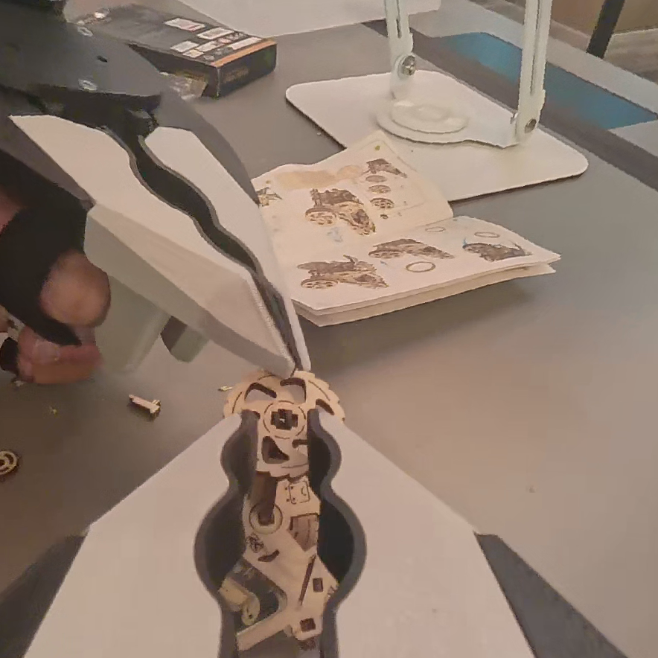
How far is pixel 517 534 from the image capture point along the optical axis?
9.21 inches

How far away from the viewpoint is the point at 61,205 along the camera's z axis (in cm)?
16.3

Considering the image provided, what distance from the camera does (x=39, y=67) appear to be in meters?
0.195

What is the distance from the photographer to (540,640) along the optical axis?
0.072 metres

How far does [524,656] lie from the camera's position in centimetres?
6.9

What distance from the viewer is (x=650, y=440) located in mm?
286

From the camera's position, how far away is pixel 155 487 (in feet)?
0.326

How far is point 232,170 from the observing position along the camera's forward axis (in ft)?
0.706

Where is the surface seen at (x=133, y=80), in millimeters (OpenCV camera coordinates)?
(-66, -77, 220)

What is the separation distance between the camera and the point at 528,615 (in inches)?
2.99
